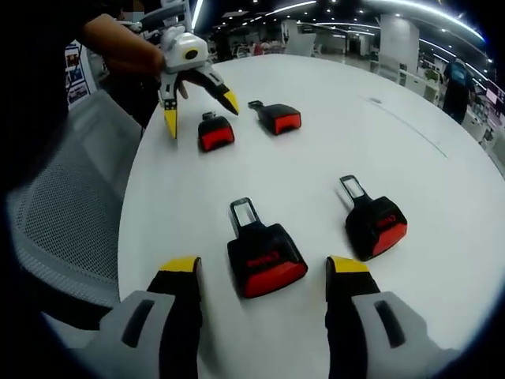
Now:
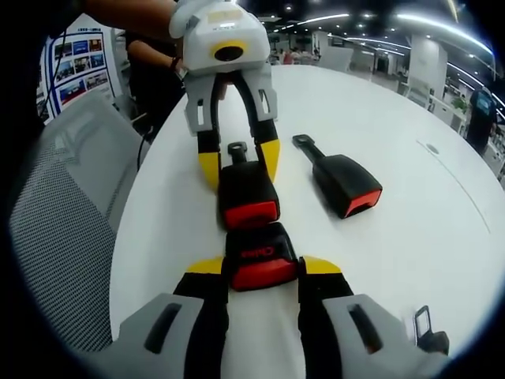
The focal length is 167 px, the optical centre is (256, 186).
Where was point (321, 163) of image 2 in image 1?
[261, 109]
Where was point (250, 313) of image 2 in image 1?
[218, 184]
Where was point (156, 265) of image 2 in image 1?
[160, 180]
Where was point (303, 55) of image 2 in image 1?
[273, 45]
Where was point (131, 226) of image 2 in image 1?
[140, 170]
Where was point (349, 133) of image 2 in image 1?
[293, 96]
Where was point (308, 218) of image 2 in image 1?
[254, 137]
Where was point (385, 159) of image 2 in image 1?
[319, 107]
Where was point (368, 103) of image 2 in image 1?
[319, 77]
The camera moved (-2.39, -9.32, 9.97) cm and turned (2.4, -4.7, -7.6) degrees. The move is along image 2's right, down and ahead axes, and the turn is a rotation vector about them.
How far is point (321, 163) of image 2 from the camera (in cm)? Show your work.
Same point in image 1: (261, 109)
Lens distortion: too large to triangulate
Estimated depth ≈ 17.2 cm
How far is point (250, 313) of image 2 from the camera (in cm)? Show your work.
Same point in image 1: (218, 184)
Lens distortion: too large to triangulate
Estimated depth ≈ 9.8 cm
